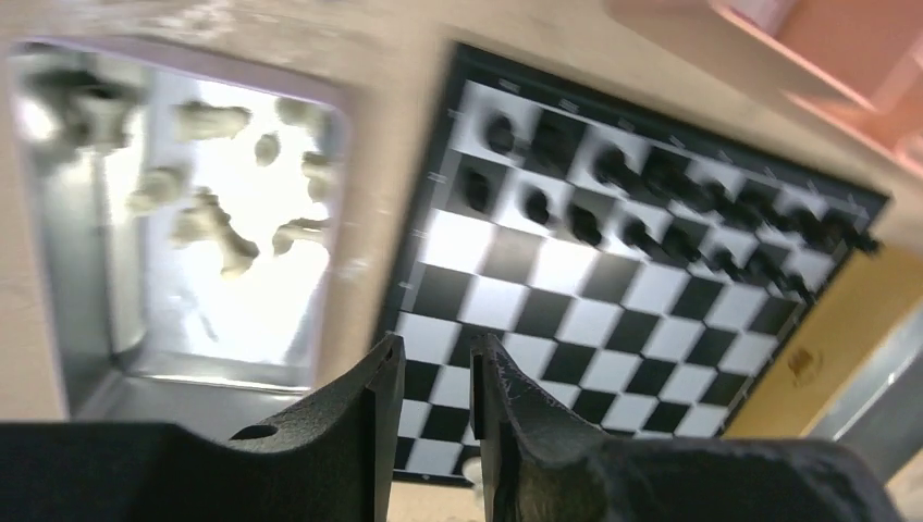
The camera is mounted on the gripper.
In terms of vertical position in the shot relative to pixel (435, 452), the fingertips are further up.
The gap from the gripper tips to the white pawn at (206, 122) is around 151 mm.
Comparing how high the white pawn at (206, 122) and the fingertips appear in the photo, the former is higher.
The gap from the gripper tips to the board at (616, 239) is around 151 mm.
